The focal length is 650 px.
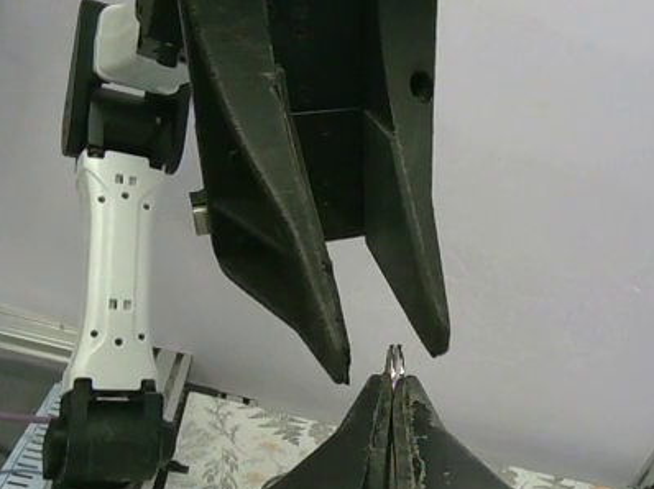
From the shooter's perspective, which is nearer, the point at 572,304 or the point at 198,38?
the point at 198,38

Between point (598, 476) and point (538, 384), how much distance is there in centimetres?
21.5

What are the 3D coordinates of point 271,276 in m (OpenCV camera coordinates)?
(-0.016, 0.010, 0.199)

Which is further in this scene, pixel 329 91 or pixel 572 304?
pixel 572 304

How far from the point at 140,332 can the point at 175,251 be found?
288mm

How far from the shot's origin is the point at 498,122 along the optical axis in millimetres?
746

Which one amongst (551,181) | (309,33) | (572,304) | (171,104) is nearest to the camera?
(309,33)

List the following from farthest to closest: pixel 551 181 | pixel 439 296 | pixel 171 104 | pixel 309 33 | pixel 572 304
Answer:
pixel 572 304 → pixel 551 181 → pixel 171 104 → pixel 309 33 → pixel 439 296

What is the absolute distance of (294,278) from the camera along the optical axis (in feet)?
0.598

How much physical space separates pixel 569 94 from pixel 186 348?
0.561 metres

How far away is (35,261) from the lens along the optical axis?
0.791 m

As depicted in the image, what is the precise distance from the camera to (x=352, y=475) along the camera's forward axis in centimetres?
8.6

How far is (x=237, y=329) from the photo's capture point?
827mm

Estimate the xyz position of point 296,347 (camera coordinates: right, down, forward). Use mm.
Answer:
(-39, 134, 837)

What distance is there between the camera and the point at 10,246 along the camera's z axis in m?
0.784

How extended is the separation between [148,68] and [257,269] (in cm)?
30.7

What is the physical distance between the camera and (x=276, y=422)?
0.771 m

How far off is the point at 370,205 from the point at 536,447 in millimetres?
813

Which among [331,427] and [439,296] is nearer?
[439,296]

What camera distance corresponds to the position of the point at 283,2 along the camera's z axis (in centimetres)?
20.0

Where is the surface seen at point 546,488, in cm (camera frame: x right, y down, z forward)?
(29.3, 32.7, 81.1)

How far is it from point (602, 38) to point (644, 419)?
55.2 centimetres

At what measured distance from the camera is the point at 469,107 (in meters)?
0.740
